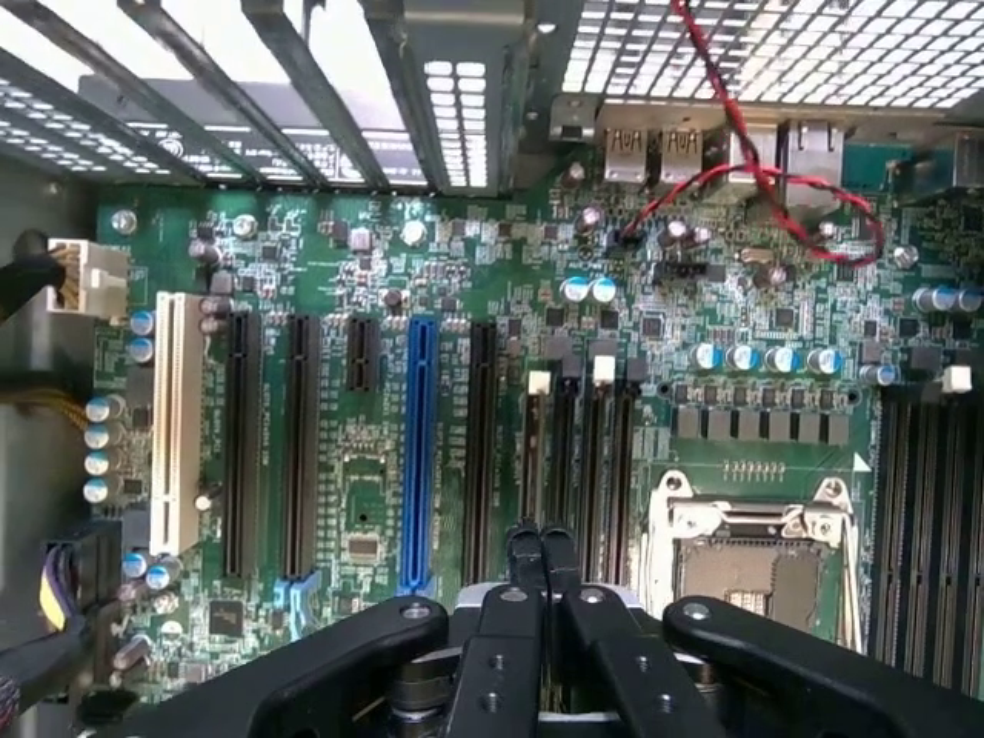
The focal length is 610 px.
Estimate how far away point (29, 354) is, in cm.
19.1
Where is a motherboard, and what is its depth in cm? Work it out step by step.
Pixel: (349, 383)
Opposite edges: (91, 446), (962, 385)
Size in pixels = √((962 - 91)² + (446 - 385)²) = 873 px
Physical size ≈ 28.4 cm
Depth = focal length · physical size / size in pixels = 610 · 28.4 / 873 = 19.8 cm
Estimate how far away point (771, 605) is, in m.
0.210
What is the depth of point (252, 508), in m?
0.207
